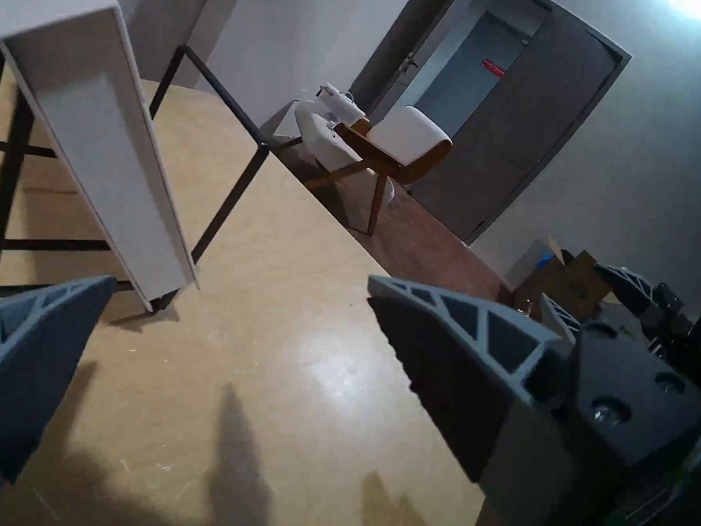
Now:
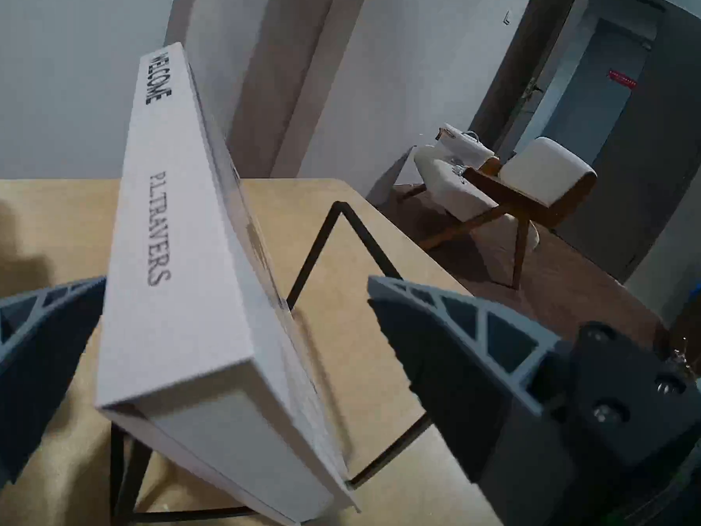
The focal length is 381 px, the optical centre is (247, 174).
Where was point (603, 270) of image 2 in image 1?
[452, 231]
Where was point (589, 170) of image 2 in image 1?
[445, 138]
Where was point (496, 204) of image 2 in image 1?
[360, 159]
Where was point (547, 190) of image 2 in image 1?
[406, 152]
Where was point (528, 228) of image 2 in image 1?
[386, 183]
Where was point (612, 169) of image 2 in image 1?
[471, 143]
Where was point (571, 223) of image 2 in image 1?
[425, 185]
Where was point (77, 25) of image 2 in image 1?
out of view
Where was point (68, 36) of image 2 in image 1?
out of view
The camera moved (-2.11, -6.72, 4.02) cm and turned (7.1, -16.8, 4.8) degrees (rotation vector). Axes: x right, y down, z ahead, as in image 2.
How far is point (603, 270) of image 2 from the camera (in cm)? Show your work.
Match in image 1: (452, 231)
Lens distortion: too large to triangulate
Depth by eye ≈ 259.4 cm
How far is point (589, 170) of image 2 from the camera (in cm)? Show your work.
Match in image 1: (445, 138)
Lens distortion: too large to triangulate
Depth by eye ≈ 164.2 cm
